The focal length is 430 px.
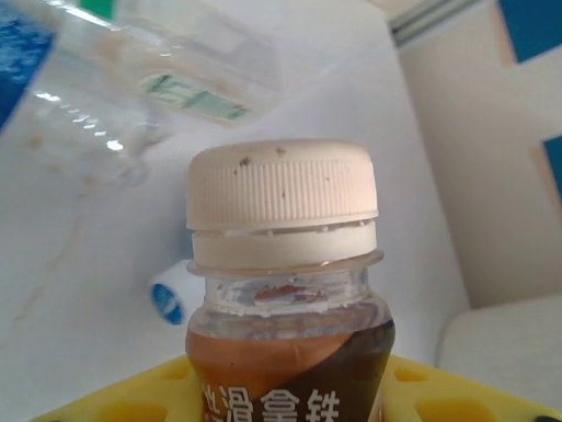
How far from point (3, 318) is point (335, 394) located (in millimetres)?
194

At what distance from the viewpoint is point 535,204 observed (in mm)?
573

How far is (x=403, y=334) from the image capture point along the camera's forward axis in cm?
43.2

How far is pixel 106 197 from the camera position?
0.812 ft

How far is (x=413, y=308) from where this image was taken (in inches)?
18.04

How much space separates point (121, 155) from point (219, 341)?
170mm

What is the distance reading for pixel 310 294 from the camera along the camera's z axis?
0.064 meters

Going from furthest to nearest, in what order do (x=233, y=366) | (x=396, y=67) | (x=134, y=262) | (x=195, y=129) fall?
1. (x=396, y=67)
2. (x=195, y=129)
3. (x=134, y=262)
4. (x=233, y=366)

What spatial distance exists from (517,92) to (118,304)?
0.578m

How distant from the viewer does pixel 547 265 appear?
0.567 metres

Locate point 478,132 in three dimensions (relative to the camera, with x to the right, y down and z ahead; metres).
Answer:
(0.287, -0.115, 0.618)

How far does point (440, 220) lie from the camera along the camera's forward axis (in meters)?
0.569

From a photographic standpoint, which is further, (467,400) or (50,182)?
(50,182)

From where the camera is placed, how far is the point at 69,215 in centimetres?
23.1

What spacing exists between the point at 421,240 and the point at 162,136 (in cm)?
34.5

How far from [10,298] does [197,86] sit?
150 mm

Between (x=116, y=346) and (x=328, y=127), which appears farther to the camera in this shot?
(x=328, y=127)

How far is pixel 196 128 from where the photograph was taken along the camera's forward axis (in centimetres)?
30.9

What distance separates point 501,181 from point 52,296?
581 mm

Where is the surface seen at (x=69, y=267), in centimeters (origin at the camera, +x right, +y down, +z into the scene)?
(-10.9, 2.9, 22.3)

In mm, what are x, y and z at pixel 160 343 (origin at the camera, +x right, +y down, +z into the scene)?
(-69, 76, 248)

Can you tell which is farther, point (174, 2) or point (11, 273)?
point (174, 2)

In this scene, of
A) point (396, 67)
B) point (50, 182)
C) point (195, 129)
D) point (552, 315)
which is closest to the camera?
point (50, 182)
